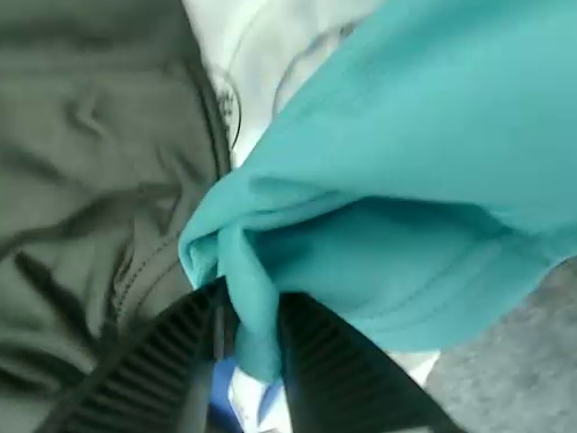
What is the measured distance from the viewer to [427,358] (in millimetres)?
193

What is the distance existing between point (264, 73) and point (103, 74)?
0.047m

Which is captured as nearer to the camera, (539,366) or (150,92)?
(150,92)

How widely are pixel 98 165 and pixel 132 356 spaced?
3.42 inches

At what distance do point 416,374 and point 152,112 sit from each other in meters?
0.131

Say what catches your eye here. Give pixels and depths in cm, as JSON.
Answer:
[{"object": "white shirt", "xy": [257, 5], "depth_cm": 14.7}, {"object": "dark grey shirt", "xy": [38, 132], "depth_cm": 15.6}]

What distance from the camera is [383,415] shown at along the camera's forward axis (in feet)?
0.281

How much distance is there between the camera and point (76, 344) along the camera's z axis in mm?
160

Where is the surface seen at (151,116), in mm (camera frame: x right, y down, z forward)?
(-42, -31, 158)

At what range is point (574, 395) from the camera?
210mm

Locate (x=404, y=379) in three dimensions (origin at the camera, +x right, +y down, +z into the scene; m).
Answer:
(0.021, 0.029, 0.094)

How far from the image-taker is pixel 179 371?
0.097 metres

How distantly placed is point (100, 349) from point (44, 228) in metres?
0.044

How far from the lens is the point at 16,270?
164 millimetres

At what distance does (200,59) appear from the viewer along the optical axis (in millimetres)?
154

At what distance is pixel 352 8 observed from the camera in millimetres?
151

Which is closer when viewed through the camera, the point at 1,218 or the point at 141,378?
the point at 141,378

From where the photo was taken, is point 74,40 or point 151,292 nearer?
point 74,40
